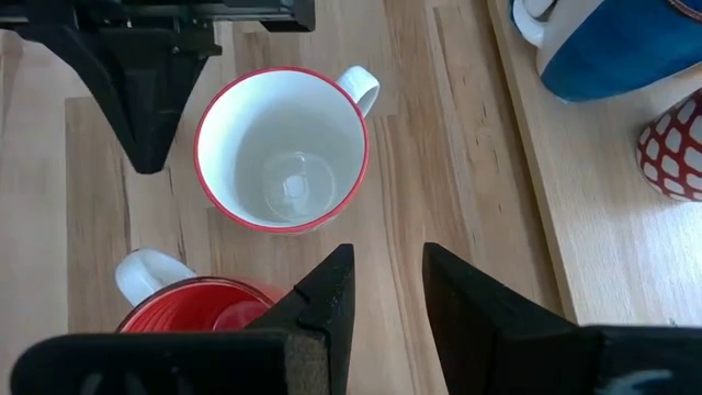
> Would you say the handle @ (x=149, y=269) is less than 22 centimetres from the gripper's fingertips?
yes
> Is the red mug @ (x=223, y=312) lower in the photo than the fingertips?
yes
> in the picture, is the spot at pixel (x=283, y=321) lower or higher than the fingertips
lower
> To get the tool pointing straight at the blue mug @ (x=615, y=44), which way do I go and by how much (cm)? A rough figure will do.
13 centimetres right, then 7 centimetres up
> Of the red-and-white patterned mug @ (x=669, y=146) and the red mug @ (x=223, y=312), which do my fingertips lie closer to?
the red mug
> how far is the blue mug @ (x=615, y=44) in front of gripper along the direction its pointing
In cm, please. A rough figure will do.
11 centimetres
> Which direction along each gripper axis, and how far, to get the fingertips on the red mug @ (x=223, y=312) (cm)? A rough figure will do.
10 centimetres left, then 10 centimetres down, then 11 centimetres forward
